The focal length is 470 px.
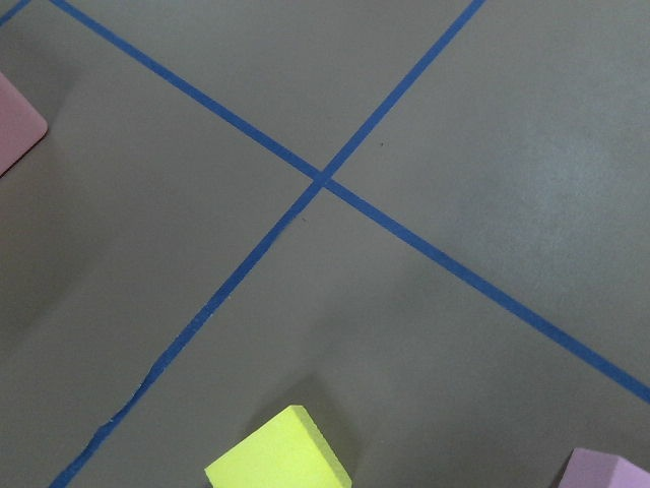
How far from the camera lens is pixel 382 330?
0.350 m

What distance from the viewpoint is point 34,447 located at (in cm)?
34.3

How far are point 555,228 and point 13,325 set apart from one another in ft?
1.433

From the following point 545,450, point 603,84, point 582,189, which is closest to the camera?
point 545,450

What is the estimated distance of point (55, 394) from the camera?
35.5cm

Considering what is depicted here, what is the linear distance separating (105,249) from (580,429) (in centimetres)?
38.4

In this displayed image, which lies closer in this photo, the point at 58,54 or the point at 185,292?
the point at 185,292

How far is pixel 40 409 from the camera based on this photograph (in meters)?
0.352

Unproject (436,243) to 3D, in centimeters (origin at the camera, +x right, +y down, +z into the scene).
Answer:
(8.7, 0.1, 36.9)

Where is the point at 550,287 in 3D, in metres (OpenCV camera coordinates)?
(0.169, 0.034, 0.350)

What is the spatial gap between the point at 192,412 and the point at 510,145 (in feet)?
1.075

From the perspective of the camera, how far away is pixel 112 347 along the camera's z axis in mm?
363

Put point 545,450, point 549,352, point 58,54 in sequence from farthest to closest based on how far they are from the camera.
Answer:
point 58,54 > point 549,352 > point 545,450

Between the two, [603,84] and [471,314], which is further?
[603,84]

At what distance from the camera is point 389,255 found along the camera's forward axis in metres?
0.369

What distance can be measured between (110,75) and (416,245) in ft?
1.095

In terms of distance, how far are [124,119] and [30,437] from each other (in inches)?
10.81

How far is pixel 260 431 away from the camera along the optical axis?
277 mm

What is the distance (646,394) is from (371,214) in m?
0.232

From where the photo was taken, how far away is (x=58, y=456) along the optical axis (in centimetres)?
34.0

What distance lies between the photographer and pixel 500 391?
330 mm

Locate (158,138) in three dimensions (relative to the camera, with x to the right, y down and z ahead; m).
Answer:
(-0.150, -0.093, 0.422)

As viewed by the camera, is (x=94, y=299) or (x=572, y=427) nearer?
(x=572, y=427)
